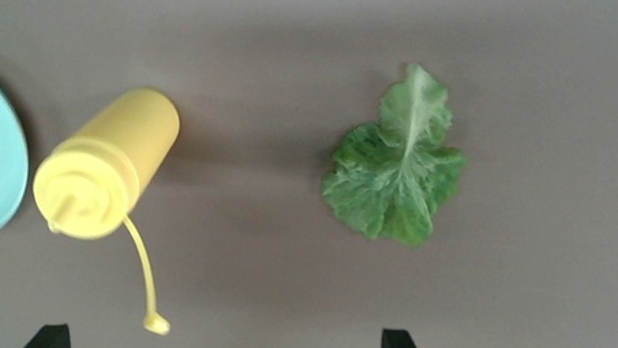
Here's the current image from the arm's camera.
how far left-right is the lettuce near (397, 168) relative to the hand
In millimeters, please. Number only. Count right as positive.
131
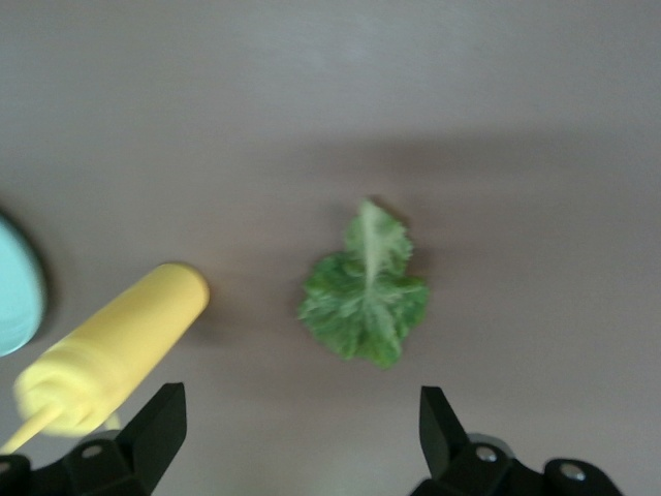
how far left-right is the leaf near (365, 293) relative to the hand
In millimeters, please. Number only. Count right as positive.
42
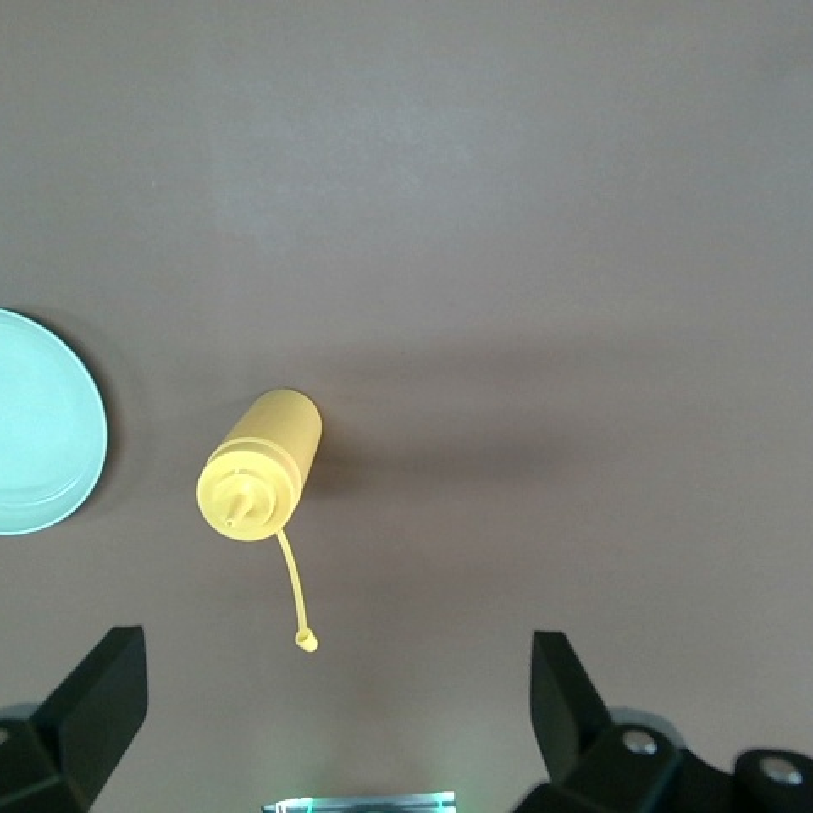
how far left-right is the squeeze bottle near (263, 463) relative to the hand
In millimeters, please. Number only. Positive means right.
-64
